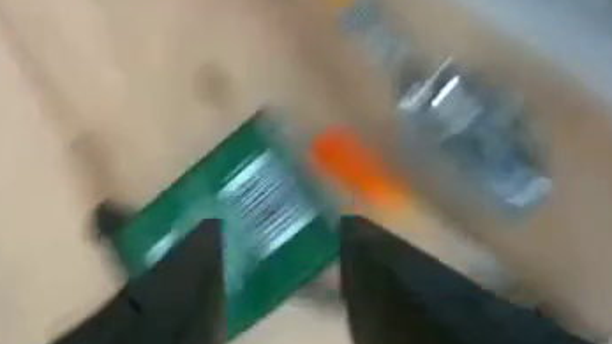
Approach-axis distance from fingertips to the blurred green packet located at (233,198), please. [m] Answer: The blurred green packet located at (233,198) is 0.091 m ahead.
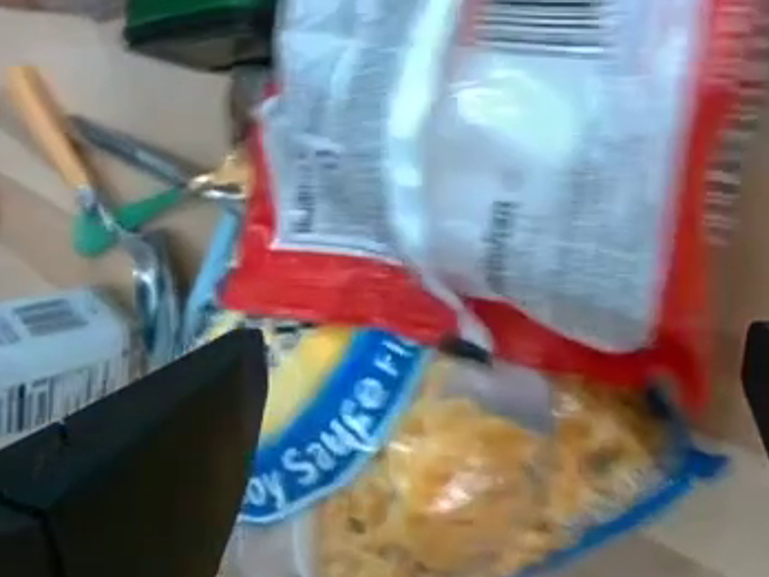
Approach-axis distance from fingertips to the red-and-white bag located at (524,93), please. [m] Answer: The red-and-white bag located at (524,93) is 0.020 m ahead.
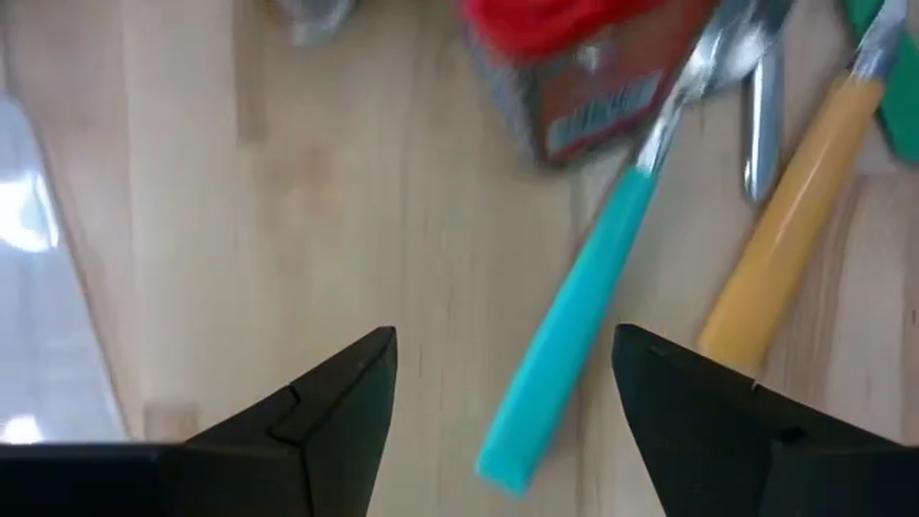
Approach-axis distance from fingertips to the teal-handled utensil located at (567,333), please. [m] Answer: The teal-handled utensil located at (567,333) is 0.035 m ahead.
